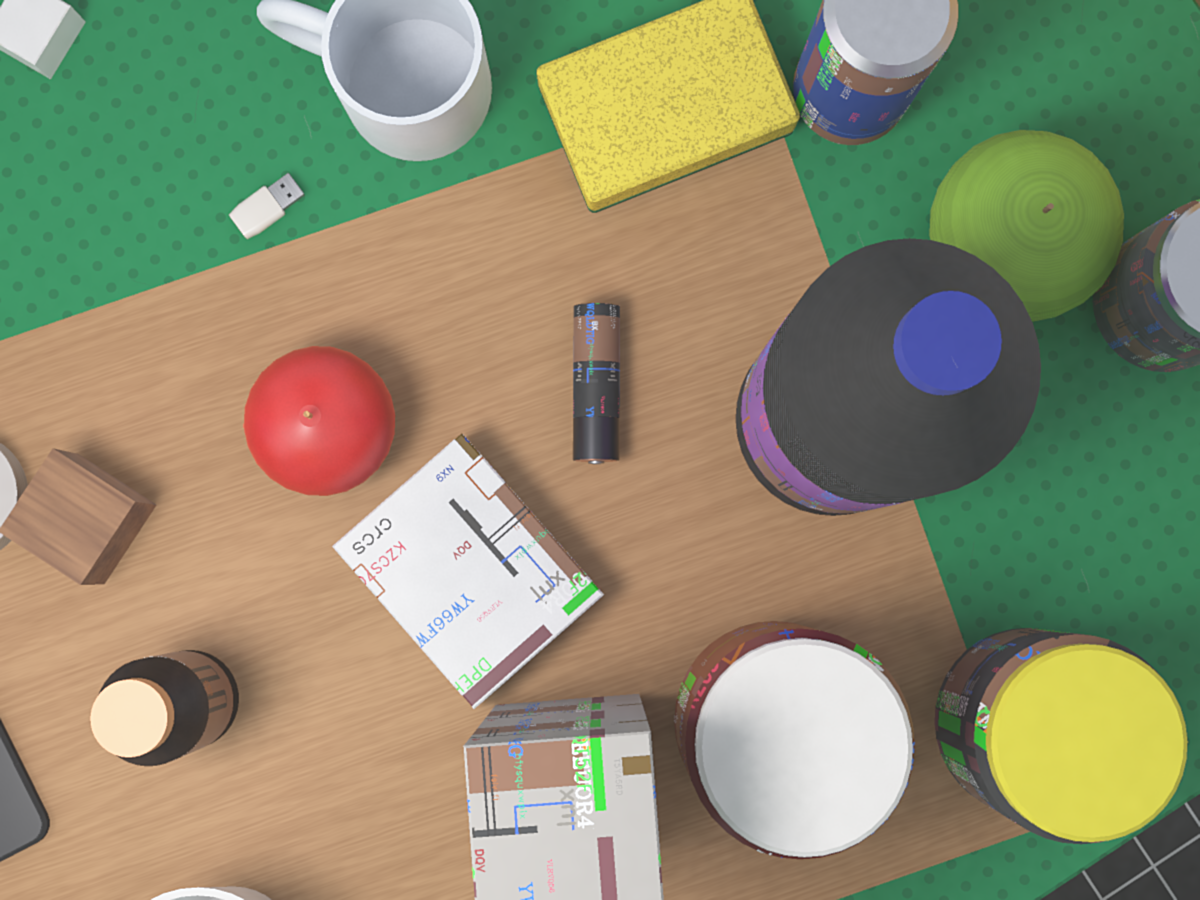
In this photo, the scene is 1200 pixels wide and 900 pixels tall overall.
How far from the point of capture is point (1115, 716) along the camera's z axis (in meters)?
0.784

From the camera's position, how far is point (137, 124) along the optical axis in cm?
92.2

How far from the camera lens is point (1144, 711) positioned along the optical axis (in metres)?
0.784

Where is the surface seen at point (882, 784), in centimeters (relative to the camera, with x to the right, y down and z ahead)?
(10.7, 12.6, 76.2)

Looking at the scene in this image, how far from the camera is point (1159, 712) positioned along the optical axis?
30.88 inches

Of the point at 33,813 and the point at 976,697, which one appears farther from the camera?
the point at 33,813

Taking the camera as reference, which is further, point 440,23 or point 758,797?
point 440,23

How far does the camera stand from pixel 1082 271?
851 mm

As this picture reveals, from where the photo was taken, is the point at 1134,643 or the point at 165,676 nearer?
the point at 165,676

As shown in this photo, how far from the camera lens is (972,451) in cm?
66.1

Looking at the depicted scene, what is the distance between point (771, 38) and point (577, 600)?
0.896ft

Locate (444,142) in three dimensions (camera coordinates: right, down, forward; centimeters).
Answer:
(-6.9, -13.7, 89.7)

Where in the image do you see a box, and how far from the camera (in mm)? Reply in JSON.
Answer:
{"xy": [468, 570], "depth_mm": 881}

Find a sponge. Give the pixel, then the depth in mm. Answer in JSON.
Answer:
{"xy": [667, 100], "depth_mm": 891}

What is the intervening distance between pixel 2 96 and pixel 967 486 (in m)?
0.475

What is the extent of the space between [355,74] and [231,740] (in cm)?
30.7

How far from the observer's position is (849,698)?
2.505 feet

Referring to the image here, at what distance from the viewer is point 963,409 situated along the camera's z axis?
636 mm

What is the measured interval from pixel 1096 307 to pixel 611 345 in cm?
21.9
